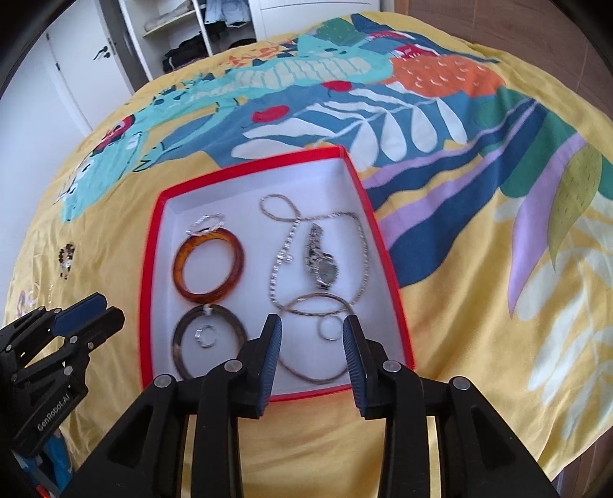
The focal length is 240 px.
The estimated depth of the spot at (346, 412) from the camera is 146 millimetres.
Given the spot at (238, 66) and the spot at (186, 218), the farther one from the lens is the spot at (238, 66).
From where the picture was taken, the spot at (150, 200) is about 262 millimetres away.
